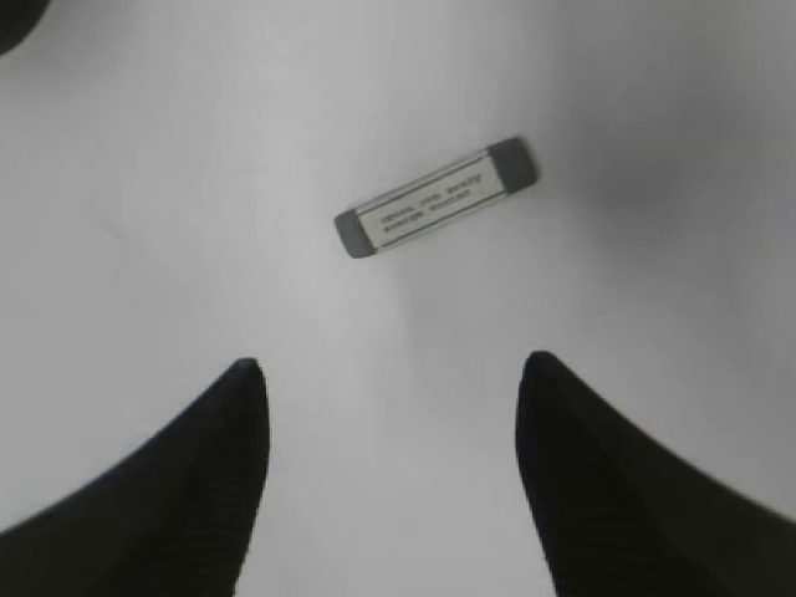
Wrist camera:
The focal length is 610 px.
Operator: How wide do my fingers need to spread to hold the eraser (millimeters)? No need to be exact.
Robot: 15 mm wide.
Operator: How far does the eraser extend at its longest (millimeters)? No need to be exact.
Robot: Estimated 63 mm.
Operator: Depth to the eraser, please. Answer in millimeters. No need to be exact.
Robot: Approximately 180 mm.
